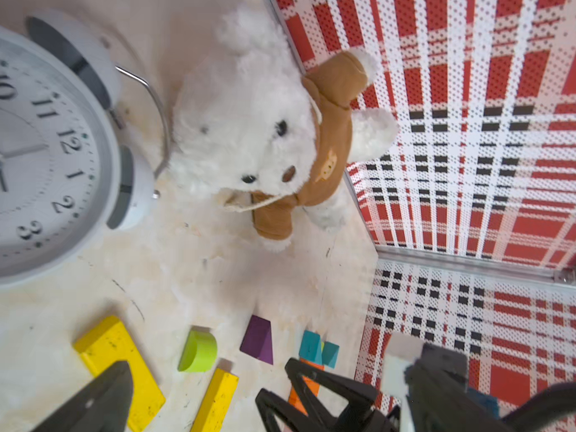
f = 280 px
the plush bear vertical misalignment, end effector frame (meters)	0.05 up
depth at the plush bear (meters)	0.21
